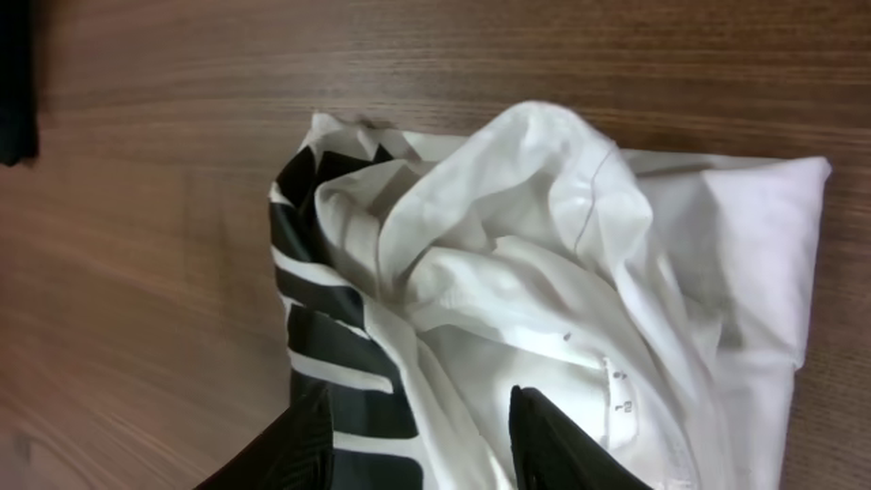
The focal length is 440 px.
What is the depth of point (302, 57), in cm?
25.0
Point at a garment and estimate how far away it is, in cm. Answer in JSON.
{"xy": [494, 266], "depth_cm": 17.1}
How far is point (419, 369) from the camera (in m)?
0.171
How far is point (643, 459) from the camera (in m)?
0.162
